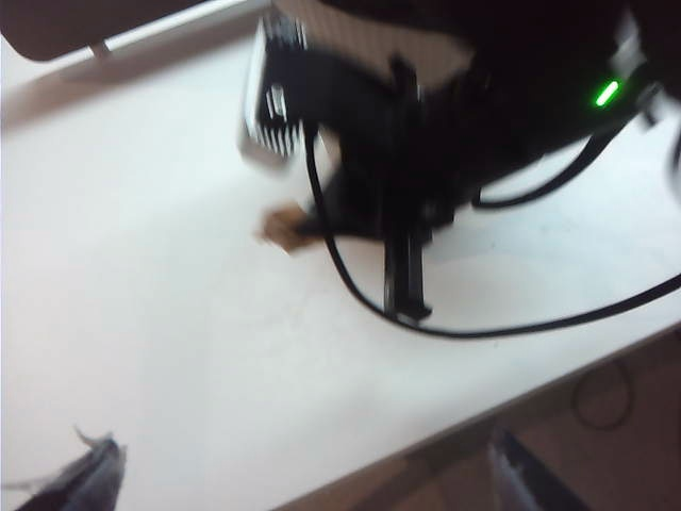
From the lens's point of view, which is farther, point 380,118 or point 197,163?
point 197,163

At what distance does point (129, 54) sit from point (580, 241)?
0.69 m

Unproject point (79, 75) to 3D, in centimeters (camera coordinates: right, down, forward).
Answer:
(-40.8, -27.4, 73.2)

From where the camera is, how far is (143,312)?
0.49m

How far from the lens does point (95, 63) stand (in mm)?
741

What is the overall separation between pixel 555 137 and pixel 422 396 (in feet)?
0.87

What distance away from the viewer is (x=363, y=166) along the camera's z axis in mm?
246

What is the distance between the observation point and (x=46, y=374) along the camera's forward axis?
473 millimetres

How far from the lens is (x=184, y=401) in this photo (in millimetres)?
438

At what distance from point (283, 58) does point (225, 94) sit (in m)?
0.49

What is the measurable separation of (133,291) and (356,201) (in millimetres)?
350

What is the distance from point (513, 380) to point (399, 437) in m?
0.11

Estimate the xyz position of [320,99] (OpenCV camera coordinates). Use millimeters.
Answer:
(-13, -71, 218)

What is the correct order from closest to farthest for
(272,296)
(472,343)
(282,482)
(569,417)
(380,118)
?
1. (380,118)
2. (282,482)
3. (472,343)
4. (272,296)
5. (569,417)

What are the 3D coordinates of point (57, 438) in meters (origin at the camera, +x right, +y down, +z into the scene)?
(-0.263, 0.164, 0.437)

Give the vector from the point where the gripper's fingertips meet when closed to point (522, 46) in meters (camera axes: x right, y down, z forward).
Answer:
(0.073, -0.116, 0.085)

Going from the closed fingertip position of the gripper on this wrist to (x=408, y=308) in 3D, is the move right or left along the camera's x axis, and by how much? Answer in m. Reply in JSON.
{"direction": "right", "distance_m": 0.036}

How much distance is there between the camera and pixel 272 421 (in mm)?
417

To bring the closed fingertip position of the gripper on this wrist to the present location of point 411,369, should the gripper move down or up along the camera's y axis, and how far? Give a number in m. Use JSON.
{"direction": "down", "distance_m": 0.061}

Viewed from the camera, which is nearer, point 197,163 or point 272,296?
point 272,296

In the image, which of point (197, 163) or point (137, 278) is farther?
point (197, 163)

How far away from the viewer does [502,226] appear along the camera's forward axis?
1.585 ft

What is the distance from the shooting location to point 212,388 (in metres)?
0.44

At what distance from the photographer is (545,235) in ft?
1.54

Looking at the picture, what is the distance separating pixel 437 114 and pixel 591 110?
0.06m

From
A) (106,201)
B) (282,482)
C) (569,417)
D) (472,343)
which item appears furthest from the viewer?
(569,417)

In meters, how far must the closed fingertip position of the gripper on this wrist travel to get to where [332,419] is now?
0.33
